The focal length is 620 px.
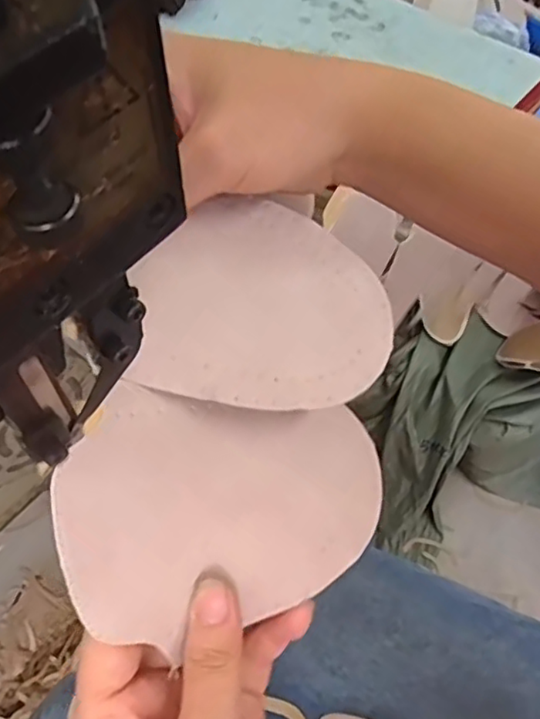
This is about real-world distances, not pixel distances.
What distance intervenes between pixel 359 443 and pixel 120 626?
112 mm

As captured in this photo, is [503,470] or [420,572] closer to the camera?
[420,572]

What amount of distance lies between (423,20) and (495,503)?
805 mm

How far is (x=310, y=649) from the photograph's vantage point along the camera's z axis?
1.524ft

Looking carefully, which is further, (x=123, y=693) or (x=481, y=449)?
(x=481, y=449)

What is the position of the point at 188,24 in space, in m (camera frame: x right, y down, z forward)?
(-0.077, -0.316, 0.592)

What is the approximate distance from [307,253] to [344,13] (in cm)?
45.0

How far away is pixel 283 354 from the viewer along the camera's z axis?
219mm

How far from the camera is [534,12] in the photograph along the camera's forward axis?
1.50 meters

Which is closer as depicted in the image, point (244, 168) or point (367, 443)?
point (244, 168)

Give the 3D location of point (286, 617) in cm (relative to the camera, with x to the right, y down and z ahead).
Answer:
(0.6, 9.1, 21.5)

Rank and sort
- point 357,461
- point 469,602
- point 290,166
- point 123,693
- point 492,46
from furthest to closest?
point 492,46
point 469,602
point 357,461
point 290,166
point 123,693

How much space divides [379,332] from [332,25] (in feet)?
1.49

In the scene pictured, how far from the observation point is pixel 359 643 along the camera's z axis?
453 mm

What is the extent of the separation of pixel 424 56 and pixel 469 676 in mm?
501

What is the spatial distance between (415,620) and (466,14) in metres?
0.94

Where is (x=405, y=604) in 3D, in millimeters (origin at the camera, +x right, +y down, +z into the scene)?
(103, 186, 464)

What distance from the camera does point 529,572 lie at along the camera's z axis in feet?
3.39

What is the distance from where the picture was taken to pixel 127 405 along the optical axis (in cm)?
20.5

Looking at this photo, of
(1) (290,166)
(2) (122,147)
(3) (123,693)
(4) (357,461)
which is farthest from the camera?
(4) (357,461)

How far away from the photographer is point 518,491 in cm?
108.7

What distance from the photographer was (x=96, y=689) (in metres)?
0.19

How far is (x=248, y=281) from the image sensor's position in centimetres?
22.5
